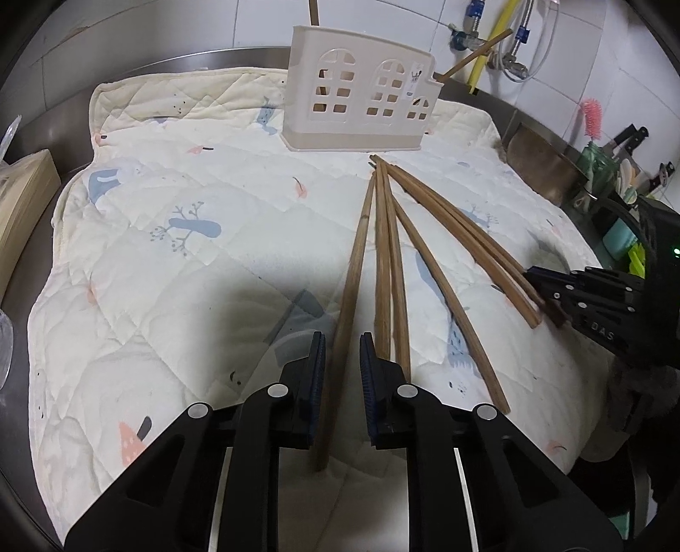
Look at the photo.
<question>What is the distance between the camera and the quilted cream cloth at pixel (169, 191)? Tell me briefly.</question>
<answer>Close to 189 millimetres.</answer>
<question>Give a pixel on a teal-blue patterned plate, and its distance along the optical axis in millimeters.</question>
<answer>I don't see any teal-blue patterned plate in this image.</answer>
